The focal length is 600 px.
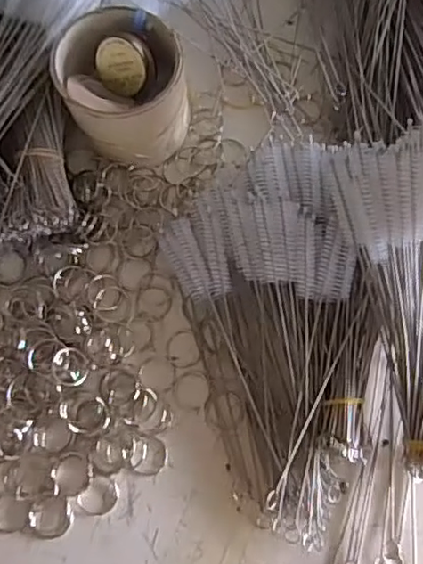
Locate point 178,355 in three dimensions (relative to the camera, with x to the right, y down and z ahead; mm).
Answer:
(-21, 49, 419)

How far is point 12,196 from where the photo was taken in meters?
0.412

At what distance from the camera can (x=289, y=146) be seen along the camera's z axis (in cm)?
40.7

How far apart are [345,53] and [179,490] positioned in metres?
0.332

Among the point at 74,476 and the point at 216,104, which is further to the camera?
the point at 216,104

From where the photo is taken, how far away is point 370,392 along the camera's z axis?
0.392m

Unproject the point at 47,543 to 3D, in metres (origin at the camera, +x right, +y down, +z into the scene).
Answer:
(-0.100, 0.160, 0.398)

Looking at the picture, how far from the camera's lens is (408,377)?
36.8 centimetres

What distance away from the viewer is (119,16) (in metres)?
0.398

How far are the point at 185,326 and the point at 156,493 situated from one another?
10.7cm

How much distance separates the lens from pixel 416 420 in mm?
365

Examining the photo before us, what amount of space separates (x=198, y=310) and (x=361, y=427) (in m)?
0.132

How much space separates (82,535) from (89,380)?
0.094m

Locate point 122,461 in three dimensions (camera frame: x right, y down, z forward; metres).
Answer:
(-0.056, 0.113, 0.403)

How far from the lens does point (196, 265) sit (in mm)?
405

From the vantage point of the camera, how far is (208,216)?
404mm

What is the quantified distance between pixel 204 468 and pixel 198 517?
0.029 metres

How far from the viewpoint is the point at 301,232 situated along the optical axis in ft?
1.246

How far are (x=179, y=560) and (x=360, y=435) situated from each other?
136 mm

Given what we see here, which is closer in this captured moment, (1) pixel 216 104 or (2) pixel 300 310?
(2) pixel 300 310
